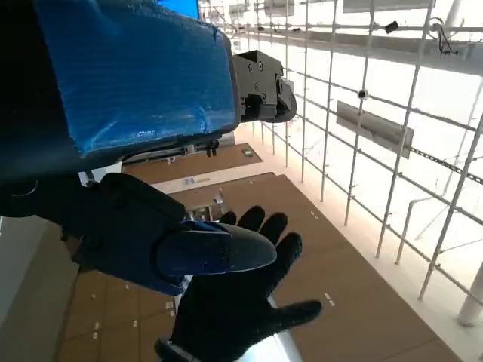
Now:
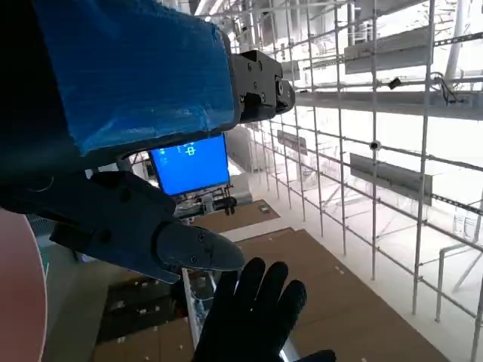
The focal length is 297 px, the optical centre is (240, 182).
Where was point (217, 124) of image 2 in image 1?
on the gripper
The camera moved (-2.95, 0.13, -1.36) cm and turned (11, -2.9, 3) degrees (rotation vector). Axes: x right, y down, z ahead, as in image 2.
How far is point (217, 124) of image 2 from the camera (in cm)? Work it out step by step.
Same point in image 1: it moves with the camera, so can't triangulate
Depth ≈ 6.4 cm
